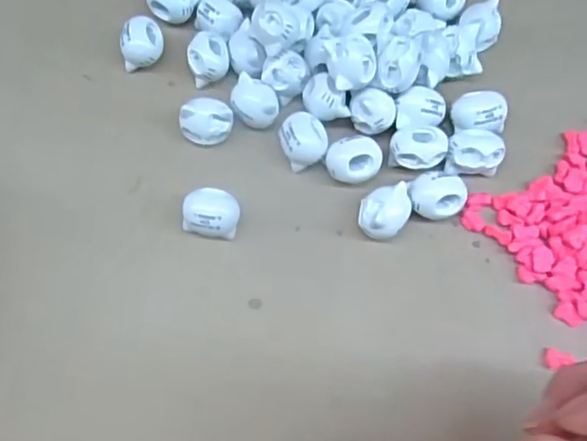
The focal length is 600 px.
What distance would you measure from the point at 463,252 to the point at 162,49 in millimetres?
180

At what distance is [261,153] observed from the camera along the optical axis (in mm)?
303

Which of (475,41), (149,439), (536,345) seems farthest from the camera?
(475,41)

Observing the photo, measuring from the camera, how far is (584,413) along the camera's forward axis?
0.644 ft

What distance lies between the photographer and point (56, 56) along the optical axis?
1.013 feet

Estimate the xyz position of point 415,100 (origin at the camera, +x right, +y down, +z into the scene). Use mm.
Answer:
(57, -58, 298)

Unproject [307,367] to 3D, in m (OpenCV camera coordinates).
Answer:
(0.006, 0.065, 0.268)

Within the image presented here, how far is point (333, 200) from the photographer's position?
296mm

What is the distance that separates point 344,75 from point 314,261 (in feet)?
0.288

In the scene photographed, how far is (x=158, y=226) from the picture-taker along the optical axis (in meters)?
0.281

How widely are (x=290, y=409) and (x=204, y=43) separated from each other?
0.590ft

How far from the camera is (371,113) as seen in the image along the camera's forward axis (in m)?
0.292

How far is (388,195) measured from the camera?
0.280 meters

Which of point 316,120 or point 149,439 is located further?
point 316,120

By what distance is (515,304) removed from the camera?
28.7 cm

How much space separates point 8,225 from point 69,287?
40 mm

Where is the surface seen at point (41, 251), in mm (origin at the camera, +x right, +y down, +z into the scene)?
(-117, 14, 265)

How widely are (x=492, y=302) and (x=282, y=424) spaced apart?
0.363 feet

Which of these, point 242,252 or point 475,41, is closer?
point 242,252

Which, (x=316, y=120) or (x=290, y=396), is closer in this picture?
(x=290, y=396)

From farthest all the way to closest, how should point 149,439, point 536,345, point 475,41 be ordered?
point 475,41 > point 536,345 > point 149,439

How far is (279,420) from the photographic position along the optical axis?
0.260 m

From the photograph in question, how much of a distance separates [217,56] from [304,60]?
44 millimetres
